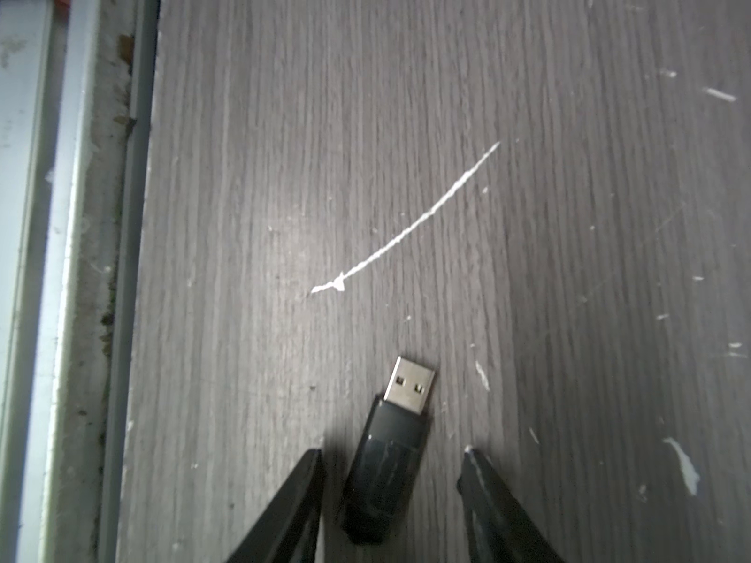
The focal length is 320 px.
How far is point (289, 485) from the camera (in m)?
0.08
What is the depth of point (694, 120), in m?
0.10
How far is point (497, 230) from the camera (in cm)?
10.4
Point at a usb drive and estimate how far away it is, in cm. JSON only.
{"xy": [388, 454], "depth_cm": 9.1}
